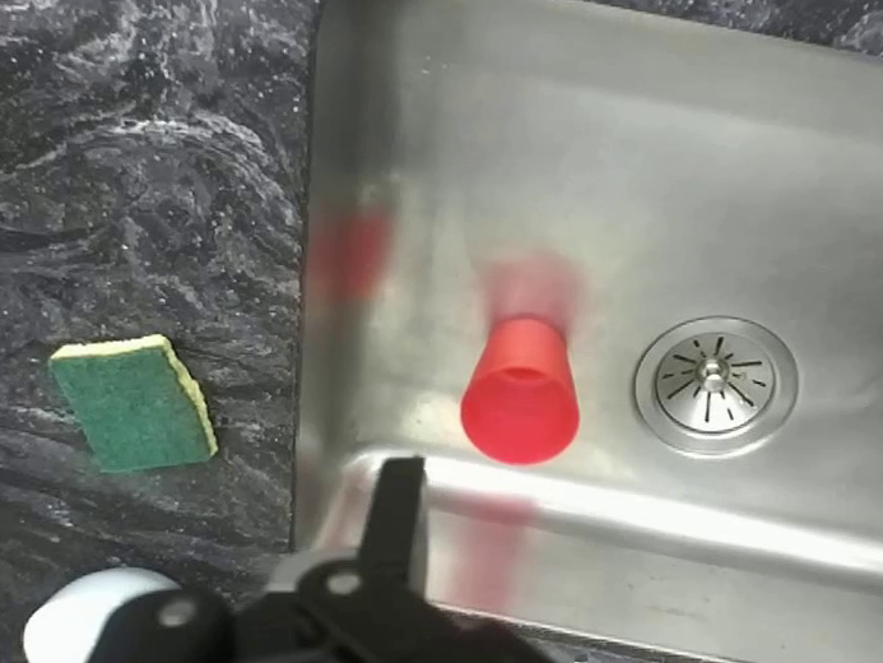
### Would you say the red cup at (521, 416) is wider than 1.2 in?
yes

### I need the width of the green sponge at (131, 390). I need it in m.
0.075

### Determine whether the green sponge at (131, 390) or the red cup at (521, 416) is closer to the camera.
green sponge

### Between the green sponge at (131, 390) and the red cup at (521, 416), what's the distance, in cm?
23.3

